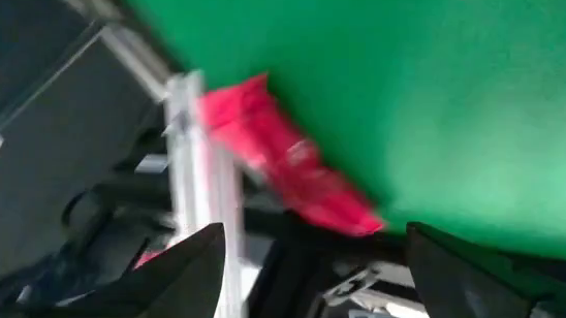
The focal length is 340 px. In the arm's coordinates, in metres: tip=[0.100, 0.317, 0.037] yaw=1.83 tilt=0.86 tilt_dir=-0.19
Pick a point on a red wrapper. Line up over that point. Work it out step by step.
Red wrapper: pixel (288, 168)
Spot straight below the gripper: (358, 157)
Gap right in the image ≈ -0.022 m
Gap up in the image ≈ -0.004 m
Image right, in the arm's axes = (cos(yaw), sin(yaw)) = (cos(1.83), sin(1.83)) = (-0.256, 0.967)
Image up, in the arm's axes = (-sin(yaw), cos(yaw)) = (-0.967, -0.256)
Move = gap right · image right + gap up · image up = -0.022 · (-0.256, 0.967) + (-0.004) · (-0.967, -0.256) = (0.009, -0.020) m
Target = tip + move = (0.100, 0.317) + (0.009, -0.020) = (0.109, 0.297) m
Length of the move = √(0.009² + (-0.020)²) = 0.022 m
Already lined up (within 0.02 m)? 0.022 ≥ 0.02, so no
